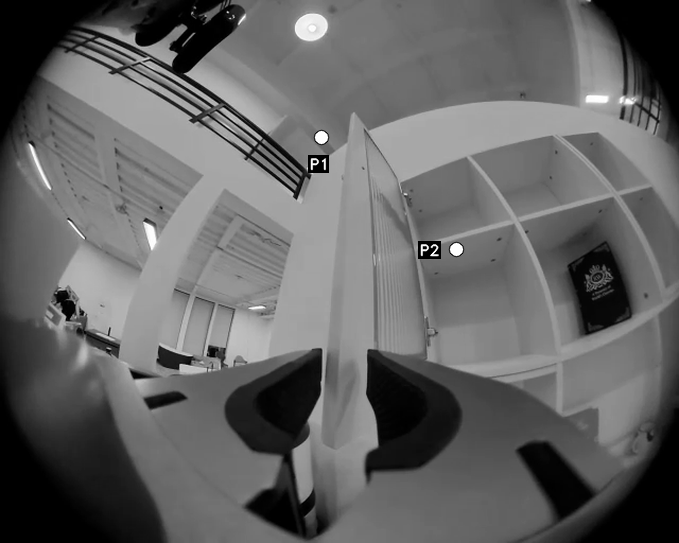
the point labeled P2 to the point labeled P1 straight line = 13.1 ft
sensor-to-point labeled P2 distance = 1.3 ft
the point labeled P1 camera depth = 9.8 ft
